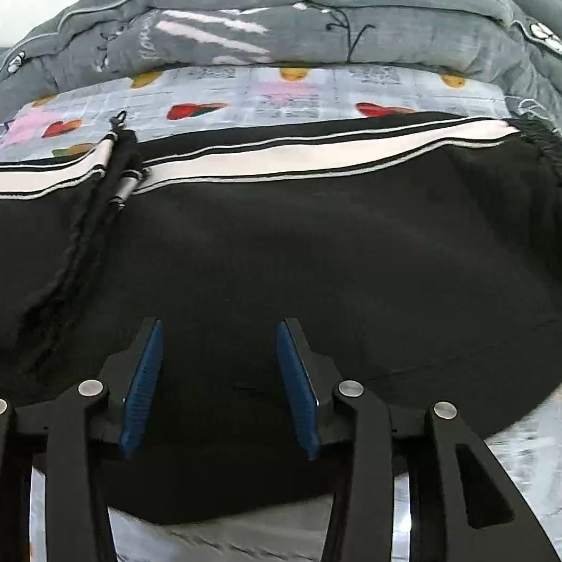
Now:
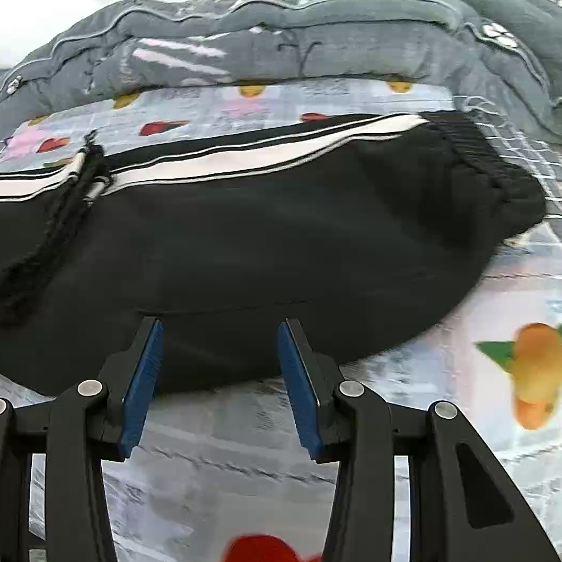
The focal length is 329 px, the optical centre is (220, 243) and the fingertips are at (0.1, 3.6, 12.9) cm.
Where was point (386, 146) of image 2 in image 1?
[482, 155]
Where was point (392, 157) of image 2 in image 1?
[492, 170]
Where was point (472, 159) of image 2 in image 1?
out of view
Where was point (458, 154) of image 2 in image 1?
[558, 175]
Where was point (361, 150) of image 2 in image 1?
[457, 158]
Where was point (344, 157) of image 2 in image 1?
[439, 164]
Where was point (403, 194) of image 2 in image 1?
[507, 215]
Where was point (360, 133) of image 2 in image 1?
[450, 137]
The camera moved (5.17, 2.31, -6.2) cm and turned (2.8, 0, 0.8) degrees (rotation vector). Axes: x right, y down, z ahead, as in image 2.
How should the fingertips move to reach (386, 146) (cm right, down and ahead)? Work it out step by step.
In image 1: (482, 155)
Lens distortion: too large to triangulate
Depth: about 23.6 cm
Right of the camera: about 13.6 cm
Down from the camera: about -8.0 cm
From the fingertips = (right, down, depth) - fingertips = (13.6, -8.0, 23.6) - (0.1, 3.6, 12.9) = (13.5, -11.6, 10.7) cm
Between the fingers? no
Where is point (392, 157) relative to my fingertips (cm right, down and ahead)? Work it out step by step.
In image 1: (492, 170)
Lens distortion: too large to triangulate
Depth: about 22.6 cm
Right of the camera: about 13.5 cm
Down from the camera: about -6.8 cm
From the fingertips = (right, down, depth) - fingertips = (13.5, -6.8, 22.6) - (0.1, 3.6, 12.9) = (13.4, -10.4, 9.7) cm
Between the fingers? no
